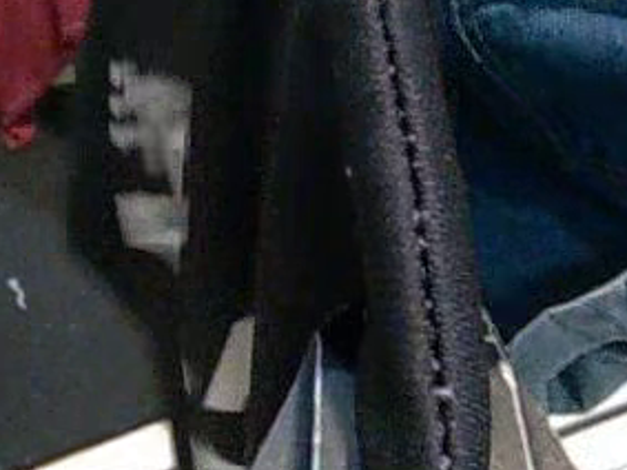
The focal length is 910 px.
the spot at pixel (406, 67) depth (centimeters) ... 8.3
depth of the spot at pixel (386, 448) (centimeters) ... 7.4
the spot at pixel (442, 267) depth from viewpoint (centimeters) ... 7.7
the spot at pixel (433, 171) camera range (centimeters) ... 7.9
distance from camera to the spot at pixel (379, 178) (centimeters) ... 8.0
the spot at pixel (455, 251) to the spot at pixel (442, 267) dist (centimeters) ... 0.2
the spot at pixel (422, 371) depth from viewpoint (centimeters) ... 7.4
